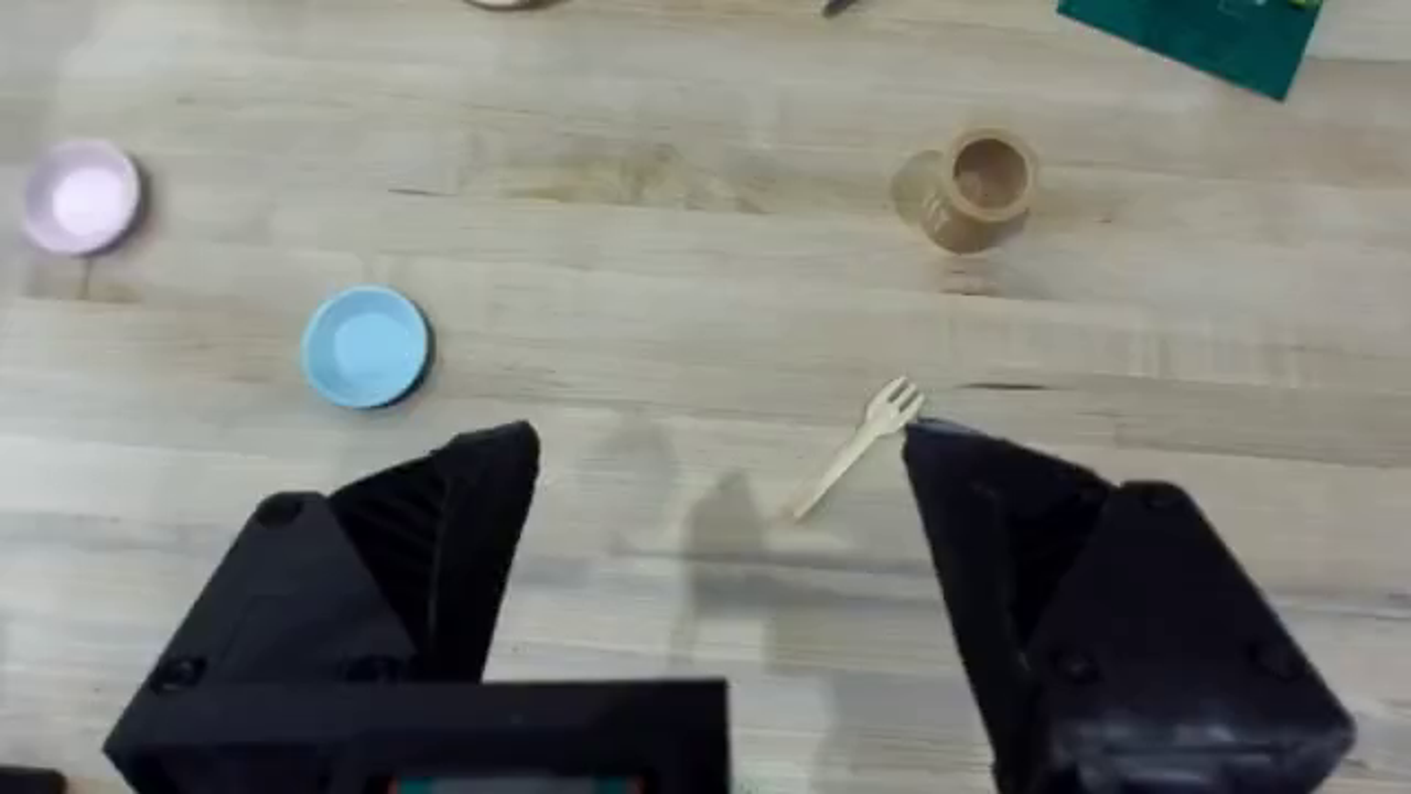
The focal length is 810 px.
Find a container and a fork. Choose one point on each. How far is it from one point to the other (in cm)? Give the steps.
Container: at (968, 188), depth ≈ 50.5 cm
Fork: at (858, 448), depth ≈ 50.2 cm
Difference in the image plane ≈ 17.7 cm
Depth difference = 50.5 − 50.2 = 0.3 cm
Total distance = √(difference in the image plane² + depth difference²) = √(17.7² + 0.3²) = 17.7 cm
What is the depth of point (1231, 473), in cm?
49.8
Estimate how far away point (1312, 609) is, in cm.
48.3
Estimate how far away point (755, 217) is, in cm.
53.1
